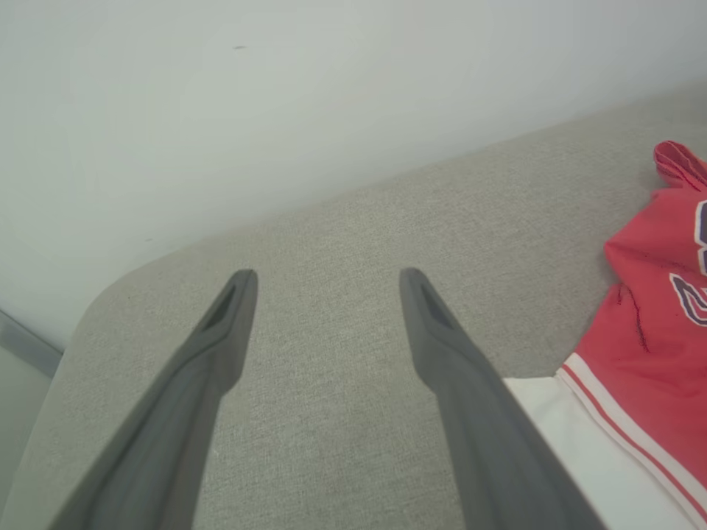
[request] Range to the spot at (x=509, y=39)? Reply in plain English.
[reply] From the viewpoint of this photo, the spot at (x=509, y=39) is 50.8cm away.
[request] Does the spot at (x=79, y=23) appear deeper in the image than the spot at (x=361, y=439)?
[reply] Yes
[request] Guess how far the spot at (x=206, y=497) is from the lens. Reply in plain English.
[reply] The image puts the spot at (x=206, y=497) at a depth of 23.7cm.
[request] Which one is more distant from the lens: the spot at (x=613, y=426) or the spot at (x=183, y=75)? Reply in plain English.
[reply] Of the two, the spot at (x=613, y=426) and the spot at (x=183, y=75), the farther is the spot at (x=183, y=75).
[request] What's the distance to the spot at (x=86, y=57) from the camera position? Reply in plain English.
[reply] From the lens, the spot at (x=86, y=57) is about 42.4cm away.
